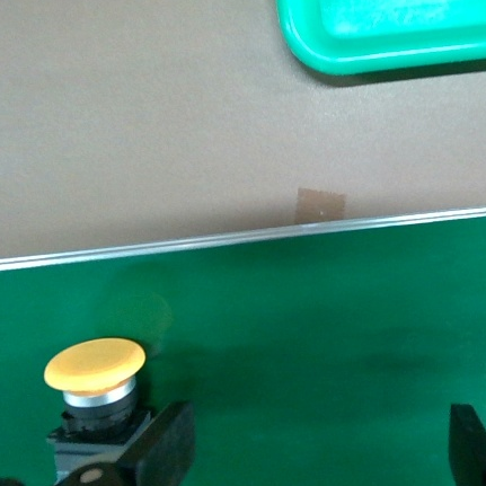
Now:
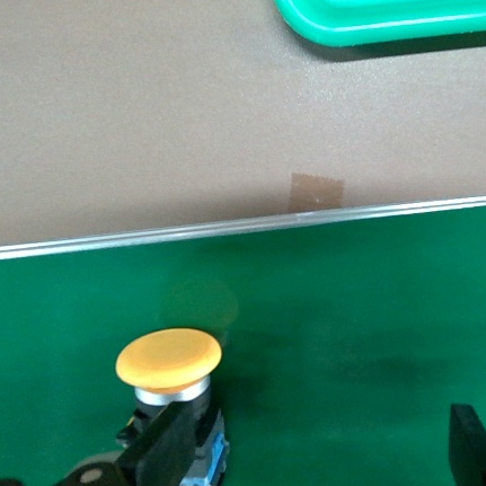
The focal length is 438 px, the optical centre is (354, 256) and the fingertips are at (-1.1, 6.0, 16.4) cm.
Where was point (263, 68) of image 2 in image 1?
[272, 93]
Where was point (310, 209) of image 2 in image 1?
[315, 220]
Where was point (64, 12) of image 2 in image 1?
[93, 46]
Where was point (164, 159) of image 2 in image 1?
[181, 176]
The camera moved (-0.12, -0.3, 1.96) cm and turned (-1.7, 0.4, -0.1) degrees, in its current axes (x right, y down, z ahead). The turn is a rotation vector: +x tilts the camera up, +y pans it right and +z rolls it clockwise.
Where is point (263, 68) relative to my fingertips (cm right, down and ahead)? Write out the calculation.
Same point in image 1: (272, 93)
Lens distortion: small
Without the rotation = (272, 93) rotated by (1.7, -0.4, 0.1) degrees = (268, 78)
Shift in y = 78 - 68 = 10 px
Pixels from centre = 78 - 256 = -178 px
Depth = (focal length · move down - pixels from centre · move ahead) / shift = (438 · (-0.3) - (-178) · 1.96) / 10 = (-131.4 - (-348.88)) / 10 = 217.48 / 10 = 21.7 cm
Right of the camera ≈ -4.6 cm
Down from the camera ≈ -9.5 cm
Offset = (right, down, depth) - fingertips = (-4.6, -9.5, 21.7) - (-1.1, 6.0, 16.4) = (-3.5, -15.5, 5.3) cm
If I closed now, would that point be between the fingertips? no
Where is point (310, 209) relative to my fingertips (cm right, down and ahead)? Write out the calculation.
Same point in image 1: (315, 220)
Lens distortion: small
Without the rotation = (315, 220) rotated by (1.7, -0.4, 0.1) degrees = (312, 207)
Shift in x = 312 - 310 = 2 px, too small to triangulate
Depth by eye ≈ 24.8 cm
Right of the camera = (x - centre x) · depth / focal length = (310 - 354) · 24.8 / 438 = -2.5 cm
Down from the camera = (y - centre y) · depth / focal length = (209 - 256) · 24.8 / 438 = -2.7 cm
Offset = (right, down, depth) - fingertips = (-2.5, -2.7, 24.8) - (-1.1, 6.0, 16.4) = (-1.4, -8.7, 8.4) cm
If I closed now, would that point be between the fingertips? no
